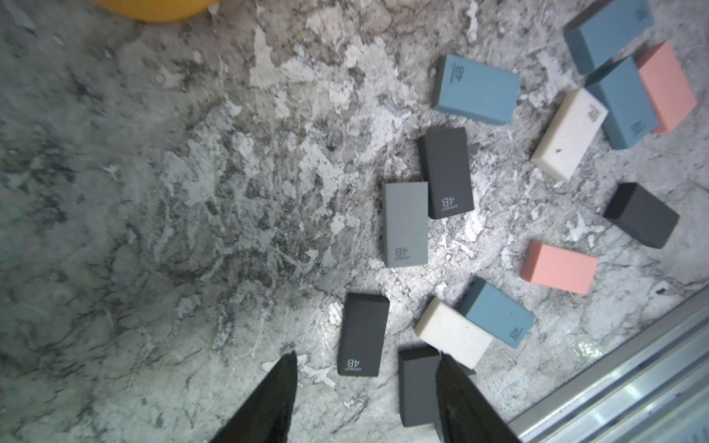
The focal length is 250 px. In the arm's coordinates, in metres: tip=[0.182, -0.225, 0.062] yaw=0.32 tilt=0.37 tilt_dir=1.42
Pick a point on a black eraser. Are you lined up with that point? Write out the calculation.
Black eraser: pixel (363, 334)
Going straight down, the gripper lands at: (348, 311)
Error right in the image: about 0.008 m
Error up in the image: about -0.014 m
Image right, in the arm's axes = (cos(yaw), sin(yaw)) = (cos(0.32), sin(0.32)) = (0.949, 0.315)
Image up, in the arm's axes = (-sin(yaw), cos(yaw)) = (-0.315, 0.949)
Move = error right * image right + error up * image up = 0.008 * (0.949, 0.315) + (-0.014) * (-0.315, 0.949) = (0.012, -0.011) m
New position = tip + move = (0.182, -0.225) + (0.012, -0.011) = (0.194, -0.236) m
Distance to move = sqrt(0.012^2 + (-0.011)^2) = 0.016 m
Lined up (within 0.02 m)? 0.016 < 0.02, so yes
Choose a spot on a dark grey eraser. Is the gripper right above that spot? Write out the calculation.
Dark grey eraser: pixel (418, 384)
Going straight down, the gripper lands at: (348, 311)
Error right in the image: about 0.016 m
Error up in the image: about 0.003 m
Image right, in the arm's axes = (cos(yaw), sin(yaw)) = (cos(0.32), sin(0.32)) = (0.949, 0.315)
Image up, in the arm's axes = (-sin(yaw), cos(yaw)) = (-0.315, 0.949)
Move = error right * image right + error up * image up = 0.016 * (0.949, 0.315) + 0.003 * (-0.315, 0.949) = (0.014, 0.008) m
New position = tip + move = (0.182, -0.225) + (0.014, 0.008) = (0.196, -0.217) m
Distance to move = sqrt(0.014^2 + 0.008^2) = 0.016 m
Lined up (within 0.02 m)? 0.016 < 0.02, so yes
